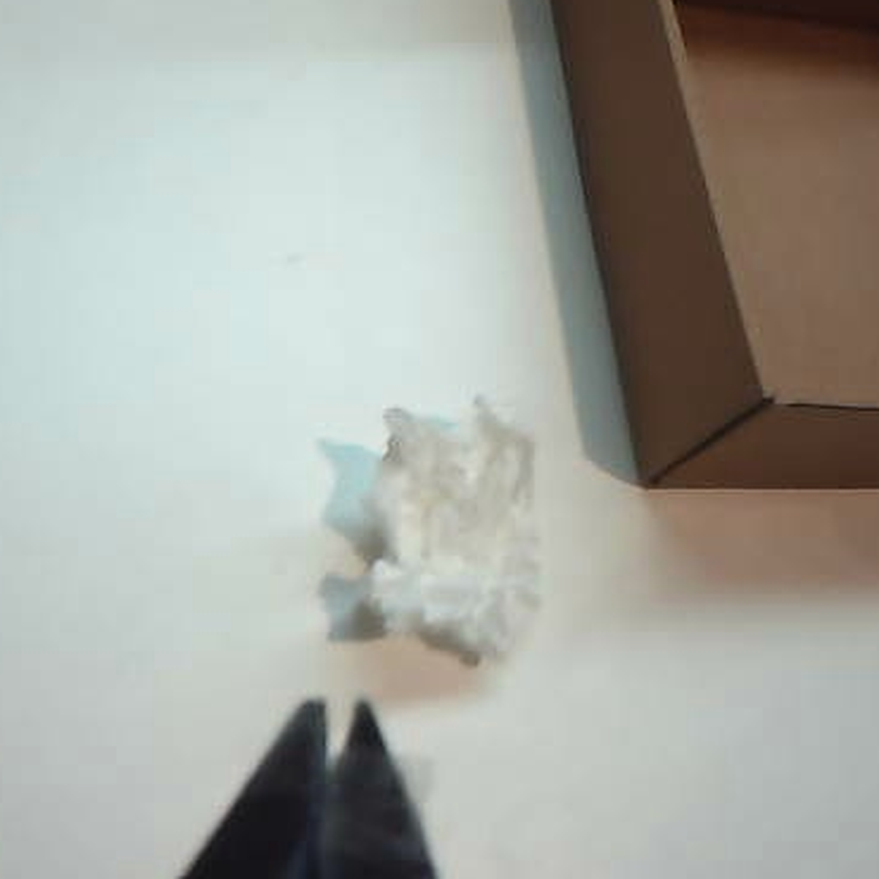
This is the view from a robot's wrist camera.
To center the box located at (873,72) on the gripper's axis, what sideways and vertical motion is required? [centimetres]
Right 16.8 cm; down 3.9 cm.
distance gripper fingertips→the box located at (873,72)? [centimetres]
37.8 cm.
